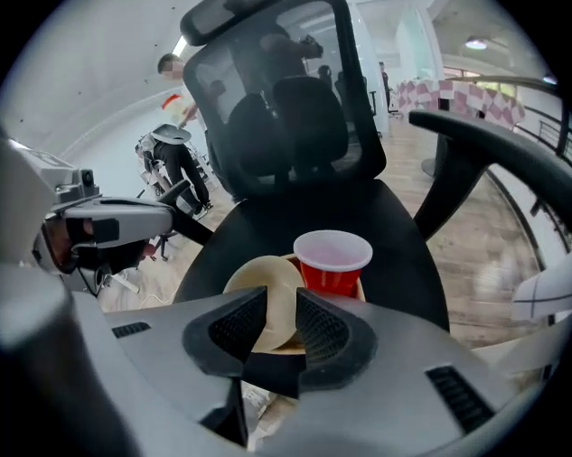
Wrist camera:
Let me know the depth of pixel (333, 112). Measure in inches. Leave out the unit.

9.6

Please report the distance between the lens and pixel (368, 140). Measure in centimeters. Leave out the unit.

26.0

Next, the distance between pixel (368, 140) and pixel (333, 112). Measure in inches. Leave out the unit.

4.1

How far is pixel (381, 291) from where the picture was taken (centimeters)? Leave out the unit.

15.5

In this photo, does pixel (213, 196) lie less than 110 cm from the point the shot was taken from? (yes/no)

No

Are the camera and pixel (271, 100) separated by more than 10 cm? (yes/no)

Yes

